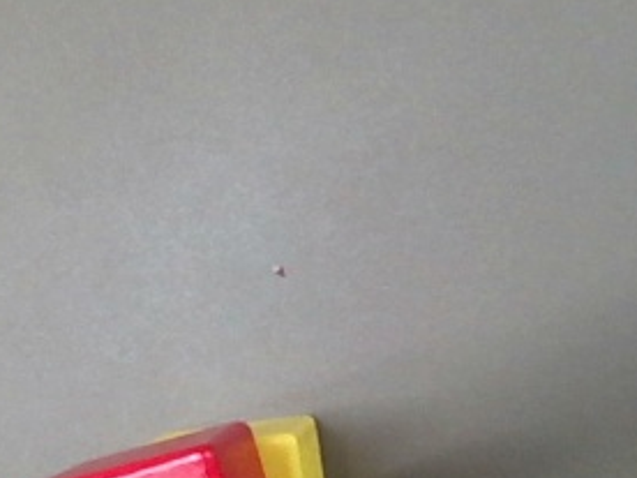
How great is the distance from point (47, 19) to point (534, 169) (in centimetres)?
16.6

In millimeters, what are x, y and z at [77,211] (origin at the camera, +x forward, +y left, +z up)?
(295, 81, 9)

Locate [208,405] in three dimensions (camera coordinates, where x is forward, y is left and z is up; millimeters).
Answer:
(285, 36, -54)

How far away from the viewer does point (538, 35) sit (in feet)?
0.938

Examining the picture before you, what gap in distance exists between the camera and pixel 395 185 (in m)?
0.286

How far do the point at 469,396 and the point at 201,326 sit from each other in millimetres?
87

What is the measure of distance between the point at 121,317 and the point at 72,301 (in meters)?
0.018

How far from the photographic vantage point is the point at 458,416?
0.278m

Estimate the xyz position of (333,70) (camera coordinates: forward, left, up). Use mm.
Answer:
(291, -4, 52)

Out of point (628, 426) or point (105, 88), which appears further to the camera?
point (105, 88)

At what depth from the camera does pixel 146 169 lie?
0.294 meters

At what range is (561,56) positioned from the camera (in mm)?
285

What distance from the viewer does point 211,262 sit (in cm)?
28.9

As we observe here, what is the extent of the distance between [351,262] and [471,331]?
0.042m

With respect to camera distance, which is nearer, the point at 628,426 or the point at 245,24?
the point at 628,426

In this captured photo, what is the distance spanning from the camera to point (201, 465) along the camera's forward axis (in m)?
0.184

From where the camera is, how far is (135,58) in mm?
297

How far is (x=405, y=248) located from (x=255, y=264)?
0.155 feet

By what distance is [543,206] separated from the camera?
0.281 m

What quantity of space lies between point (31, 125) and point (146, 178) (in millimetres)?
45
